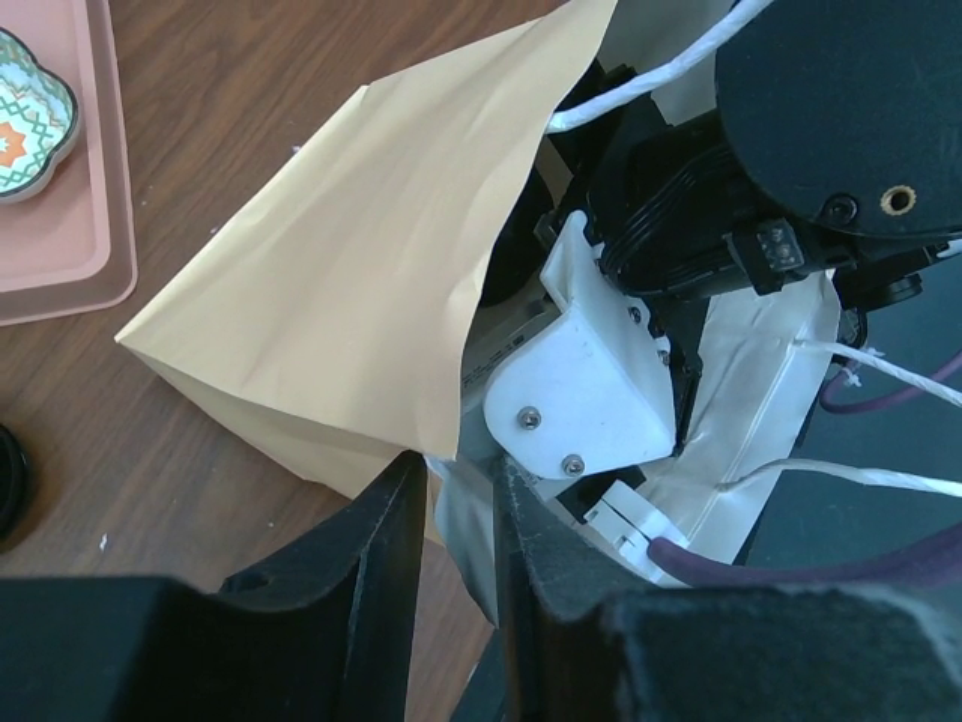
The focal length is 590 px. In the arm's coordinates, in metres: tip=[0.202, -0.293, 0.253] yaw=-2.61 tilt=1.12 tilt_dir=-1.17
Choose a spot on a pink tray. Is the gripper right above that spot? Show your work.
Pink tray: at (68, 262)
Spot straight below the gripper: (378, 497)
Gap right in the picture ≈ -0.187 m
Gap up in the picture ≈ 0.131 m
Picture right, in the arm's axes = (cos(yaw), sin(yaw)) = (cos(-2.61), sin(-2.61)) = (-0.862, -0.507)
Picture up, in the arm's axes = (-sin(yaw), cos(yaw)) = (0.507, -0.862)
Move = gap right × picture right + gap up × picture up = -0.187 × (-0.862, -0.507) + 0.131 × (0.507, -0.862) = (0.228, -0.018) m
Target = tip + move = (0.202, -0.293) + (0.228, -0.018) = (0.430, -0.311) m
Length of the move = √(0.228² + (-0.018)²) = 0.229 m
Lined up (within 0.02 m)? 0.229 ≥ 0.02, so no
